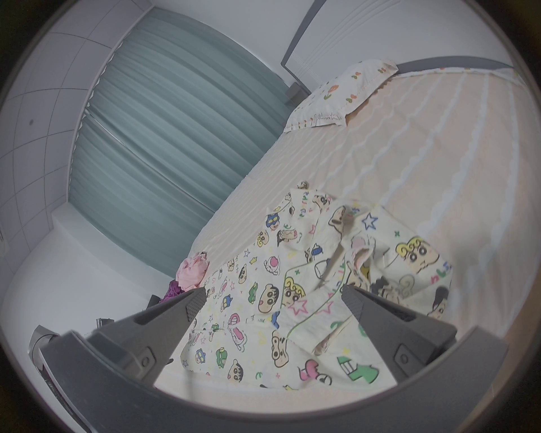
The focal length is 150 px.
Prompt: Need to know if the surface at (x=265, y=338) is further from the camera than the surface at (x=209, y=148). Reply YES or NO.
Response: NO

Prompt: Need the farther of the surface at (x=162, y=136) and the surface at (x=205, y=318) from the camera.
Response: the surface at (x=162, y=136)

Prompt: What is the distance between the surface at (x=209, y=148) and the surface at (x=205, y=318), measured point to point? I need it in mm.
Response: 1533 millimetres

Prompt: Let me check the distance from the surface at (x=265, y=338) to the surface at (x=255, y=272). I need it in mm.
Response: 149 millimetres

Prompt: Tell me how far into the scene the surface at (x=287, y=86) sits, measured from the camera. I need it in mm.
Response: 1222 millimetres

